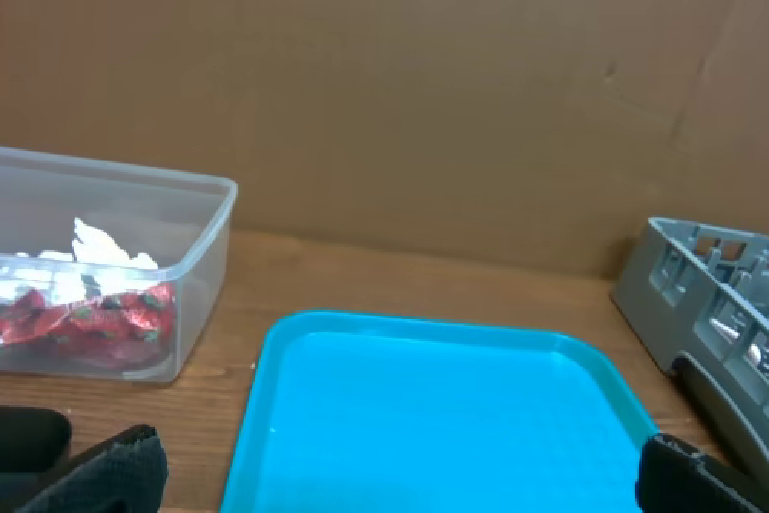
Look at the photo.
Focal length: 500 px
Operator: how far forward along the approach axis is the red wrapper located at (111, 330) relative to the finger tips
(Unit: inches) Digits only.
Robot: 8.1
Operator: How much do the fingers need to go left or right to get in line with the red wrapper located at (111, 330)? (Unit: inches) Digits only. Positive means right.
Robot: -7.6
